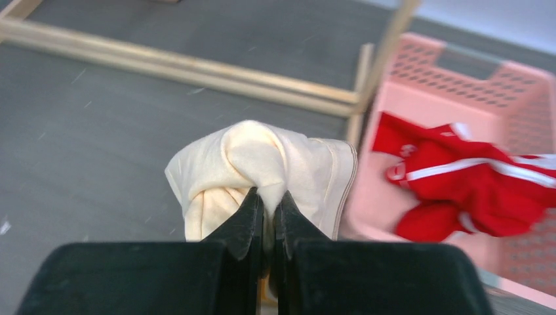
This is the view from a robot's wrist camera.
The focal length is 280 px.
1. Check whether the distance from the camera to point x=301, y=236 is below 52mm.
no
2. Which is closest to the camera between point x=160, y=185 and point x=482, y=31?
point x=160, y=185
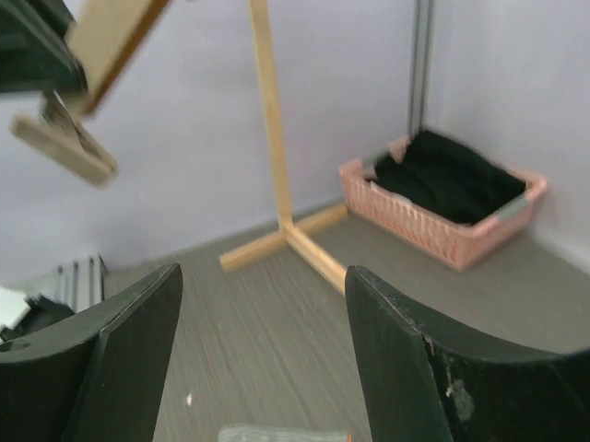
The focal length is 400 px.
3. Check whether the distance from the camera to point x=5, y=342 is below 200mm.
no
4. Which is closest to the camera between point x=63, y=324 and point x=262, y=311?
point x=63, y=324
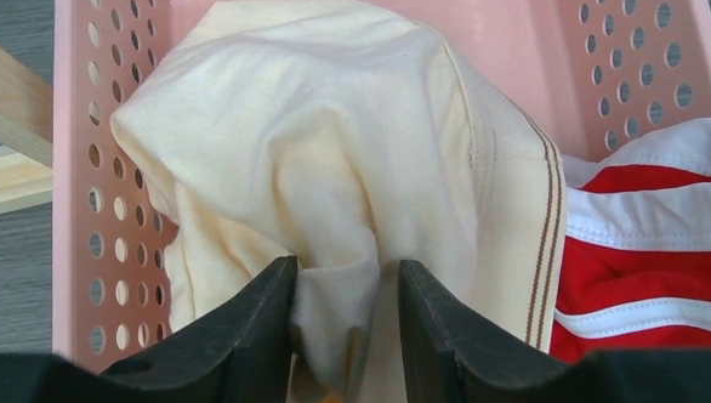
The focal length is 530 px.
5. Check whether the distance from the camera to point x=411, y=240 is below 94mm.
no
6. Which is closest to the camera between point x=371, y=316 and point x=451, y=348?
point x=451, y=348
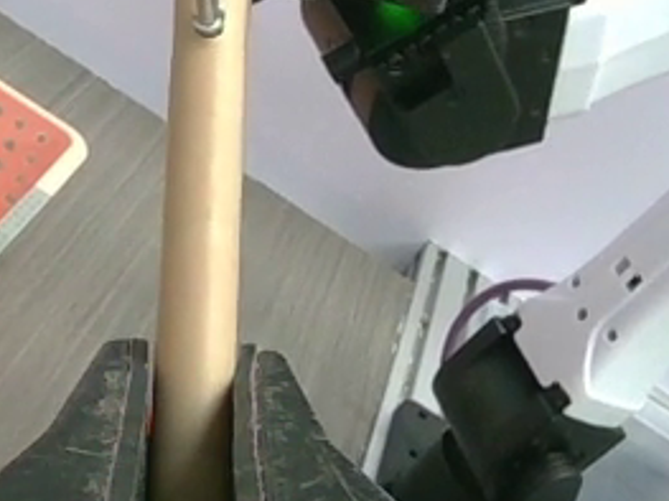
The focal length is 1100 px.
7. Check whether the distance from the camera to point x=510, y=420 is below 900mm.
yes
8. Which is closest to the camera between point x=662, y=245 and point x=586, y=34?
point x=586, y=34
